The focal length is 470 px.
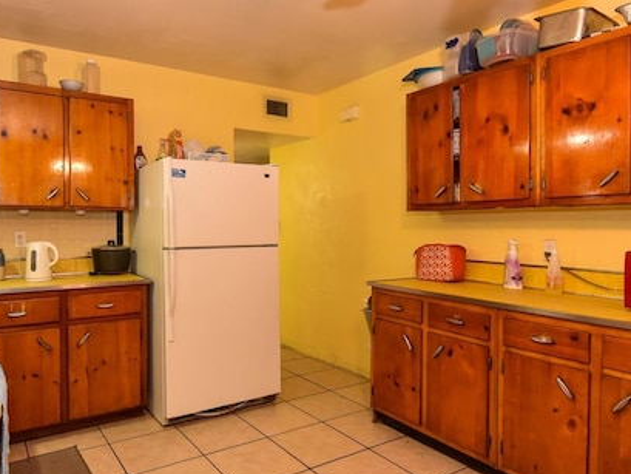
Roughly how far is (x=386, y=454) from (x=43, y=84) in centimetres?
309

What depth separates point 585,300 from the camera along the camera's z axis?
8.19 ft

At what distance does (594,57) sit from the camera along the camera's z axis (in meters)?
2.34

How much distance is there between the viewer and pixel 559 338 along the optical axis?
7.22ft

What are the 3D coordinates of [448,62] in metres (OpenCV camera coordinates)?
(0.80, -1.08, 3.05)

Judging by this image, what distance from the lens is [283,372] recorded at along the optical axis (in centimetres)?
407

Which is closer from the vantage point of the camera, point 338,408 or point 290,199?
point 338,408

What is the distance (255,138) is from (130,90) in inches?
52.7

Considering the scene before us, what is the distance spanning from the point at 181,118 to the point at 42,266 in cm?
158

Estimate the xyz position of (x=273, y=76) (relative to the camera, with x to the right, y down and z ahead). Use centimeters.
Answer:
(-36, -132, 389)

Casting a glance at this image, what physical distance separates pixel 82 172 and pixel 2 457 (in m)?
2.15

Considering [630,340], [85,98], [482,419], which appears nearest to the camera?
[630,340]

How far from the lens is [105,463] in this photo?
240cm

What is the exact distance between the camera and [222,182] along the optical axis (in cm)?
306

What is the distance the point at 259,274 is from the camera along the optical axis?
325 cm

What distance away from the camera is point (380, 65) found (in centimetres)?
372

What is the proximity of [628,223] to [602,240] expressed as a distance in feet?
0.47

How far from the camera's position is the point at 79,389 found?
9.01 feet

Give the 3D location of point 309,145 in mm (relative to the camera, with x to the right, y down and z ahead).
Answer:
(-83, -882, 4600)

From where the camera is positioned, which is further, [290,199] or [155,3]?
[290,199]

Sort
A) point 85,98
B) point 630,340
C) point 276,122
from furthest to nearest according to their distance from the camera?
point 276,122 > point 85,98 > point 630,340

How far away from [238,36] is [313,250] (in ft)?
7.01
